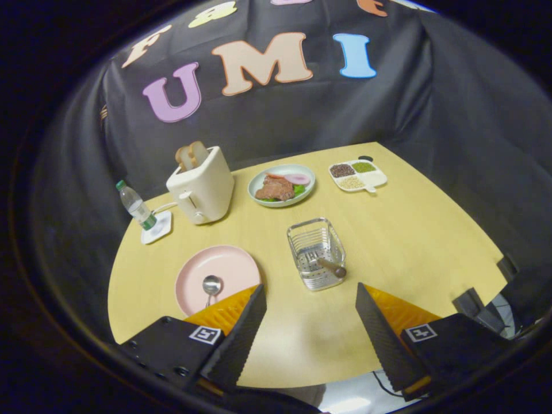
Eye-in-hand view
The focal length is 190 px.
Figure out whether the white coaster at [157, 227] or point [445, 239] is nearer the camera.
Point [445, 239]
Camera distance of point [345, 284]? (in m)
About 0.296 meters
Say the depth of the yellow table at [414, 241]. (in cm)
About 31.7 centimeters
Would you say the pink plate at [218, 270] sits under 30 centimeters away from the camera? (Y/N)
N
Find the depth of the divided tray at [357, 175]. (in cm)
About 52.3 centimeters
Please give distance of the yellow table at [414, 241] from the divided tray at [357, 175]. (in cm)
About 29.1 centimeters
